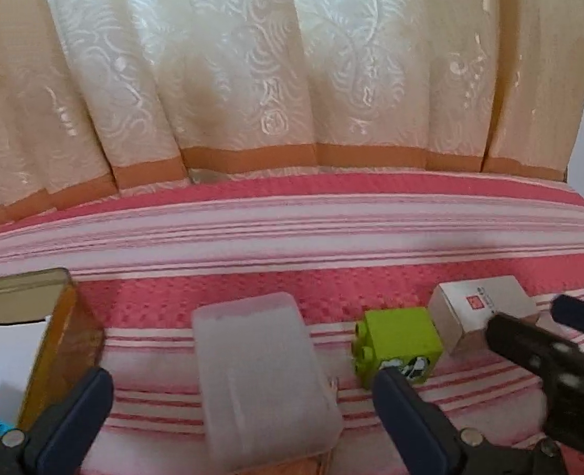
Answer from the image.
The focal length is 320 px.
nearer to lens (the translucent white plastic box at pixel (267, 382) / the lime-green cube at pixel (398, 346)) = translucent white plastic box
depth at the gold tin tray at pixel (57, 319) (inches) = 5.1
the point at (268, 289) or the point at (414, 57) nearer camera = point at (268, 289)
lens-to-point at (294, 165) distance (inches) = 14.8
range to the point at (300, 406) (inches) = 4.4
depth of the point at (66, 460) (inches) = 2.1
